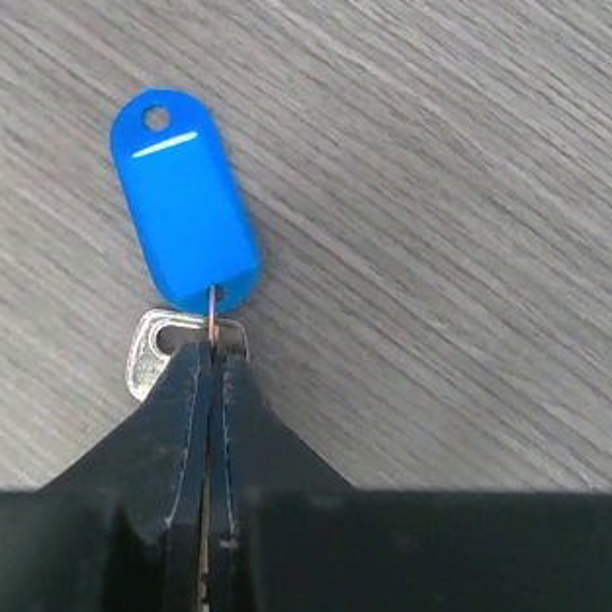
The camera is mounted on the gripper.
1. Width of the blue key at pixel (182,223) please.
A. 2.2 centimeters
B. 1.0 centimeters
A. 2.2 centimeters
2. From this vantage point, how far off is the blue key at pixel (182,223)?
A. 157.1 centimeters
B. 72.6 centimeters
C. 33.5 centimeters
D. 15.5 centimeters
D. 15.5 centimeters
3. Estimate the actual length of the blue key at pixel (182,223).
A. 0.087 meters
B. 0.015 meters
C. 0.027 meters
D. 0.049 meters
D. 0.049 meters
